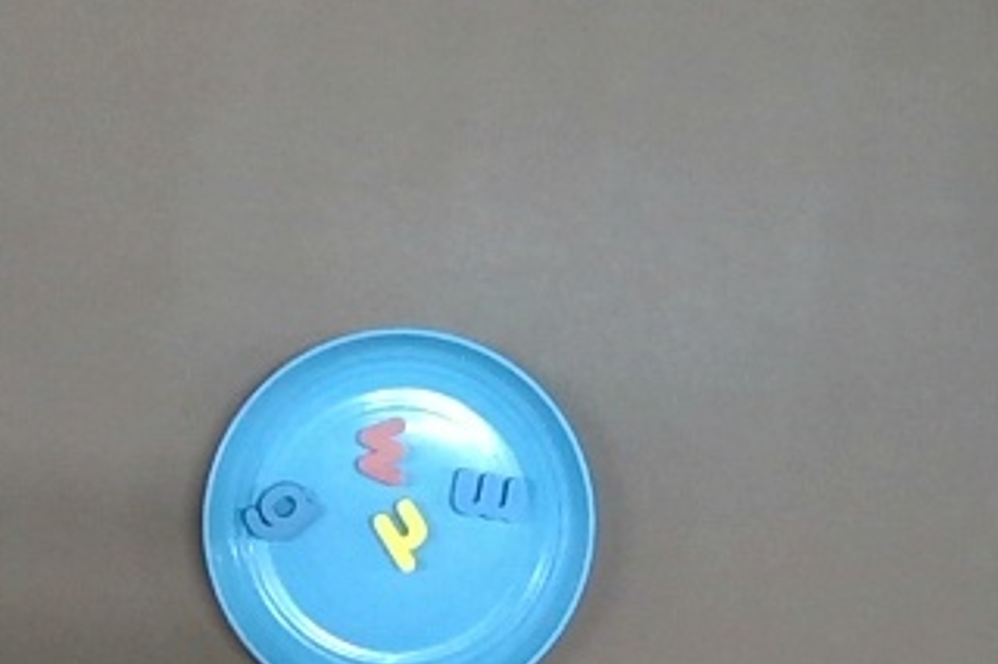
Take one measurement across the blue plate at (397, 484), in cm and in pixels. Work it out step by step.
Actual span ≈ 19.8 cm
Opposite edges: (204, 525), (594, 525)
Apparent span = 594 − 204 = 390 px
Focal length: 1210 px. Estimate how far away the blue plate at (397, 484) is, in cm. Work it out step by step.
Distance = focal length × actual span / apparent span = 1210 × 19.8 / 390 = 61.4 cm
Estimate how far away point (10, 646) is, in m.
0.622
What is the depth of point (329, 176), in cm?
62.5
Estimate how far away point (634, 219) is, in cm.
63.5
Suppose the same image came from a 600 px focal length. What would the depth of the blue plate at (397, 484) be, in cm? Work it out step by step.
Distance = focal length × actual span / apparent span = 600 × 19.8 / 390 = 30.5 cm
